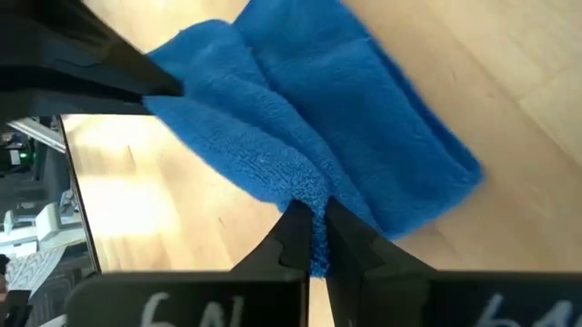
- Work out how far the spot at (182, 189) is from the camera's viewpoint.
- 10.0 in, roughly.
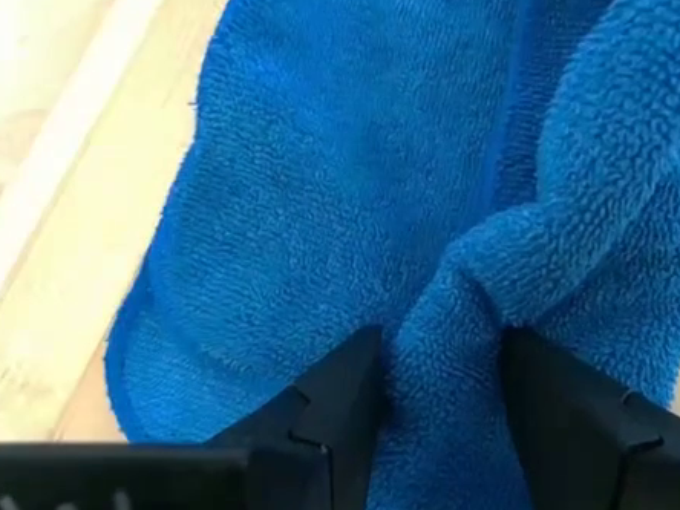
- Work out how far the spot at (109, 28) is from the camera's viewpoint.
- 5.4 in, roughly.
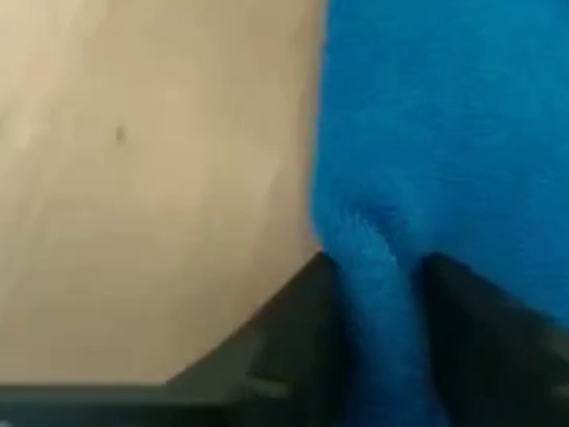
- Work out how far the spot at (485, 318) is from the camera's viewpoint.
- 2.9 in, roughly.
